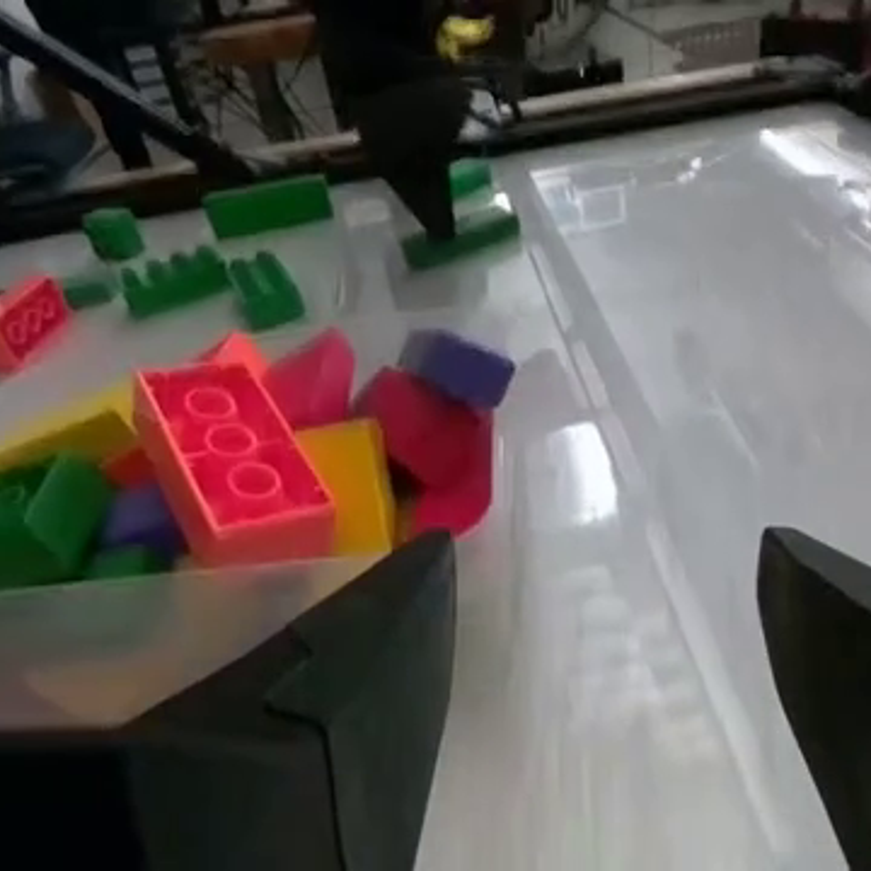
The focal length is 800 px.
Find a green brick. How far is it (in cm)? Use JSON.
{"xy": [492, 226], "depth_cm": 52.0}
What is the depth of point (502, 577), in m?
0.271
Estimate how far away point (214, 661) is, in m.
0.211
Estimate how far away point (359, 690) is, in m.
0.065
